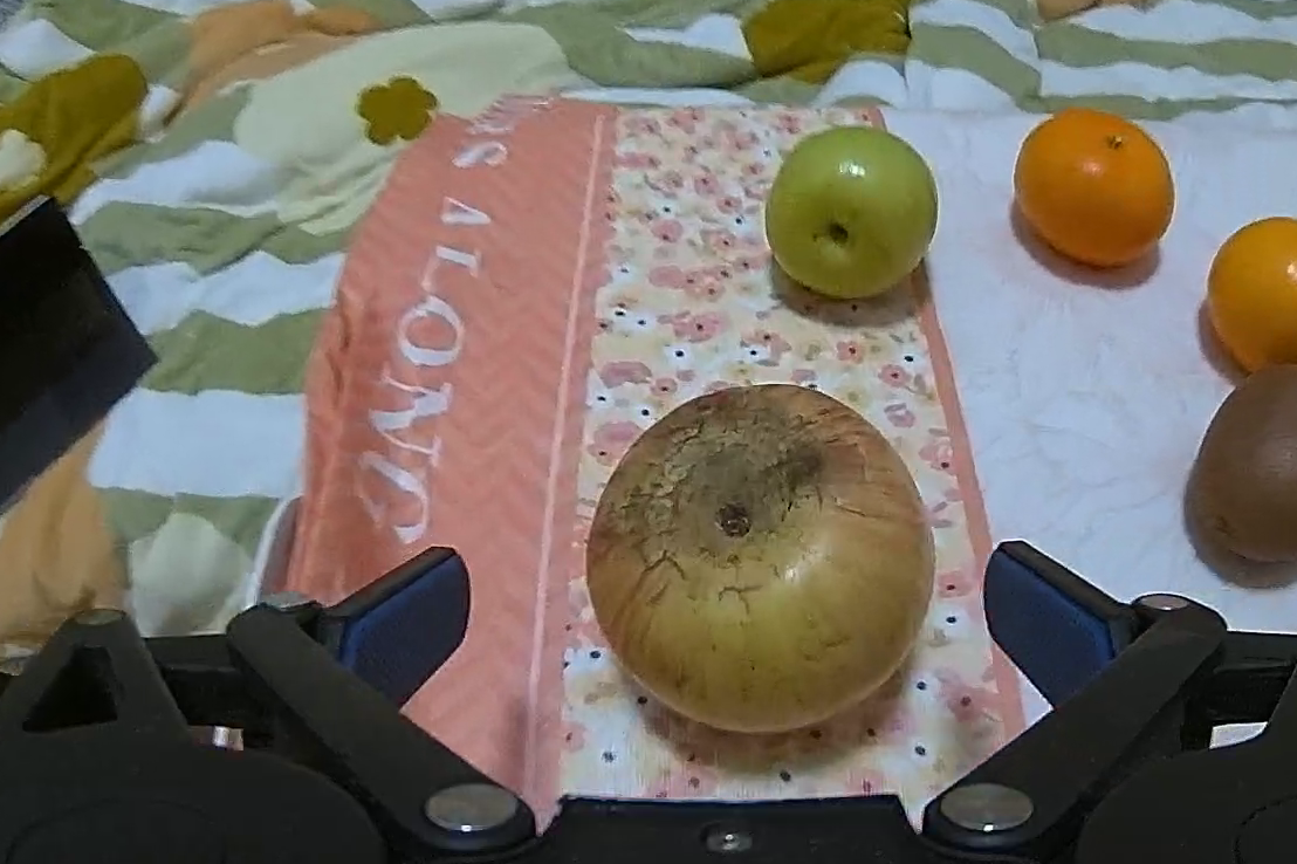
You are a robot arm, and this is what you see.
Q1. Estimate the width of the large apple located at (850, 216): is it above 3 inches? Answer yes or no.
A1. no

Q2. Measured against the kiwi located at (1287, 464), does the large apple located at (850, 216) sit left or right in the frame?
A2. left

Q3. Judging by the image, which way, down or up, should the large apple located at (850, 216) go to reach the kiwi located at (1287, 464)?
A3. down

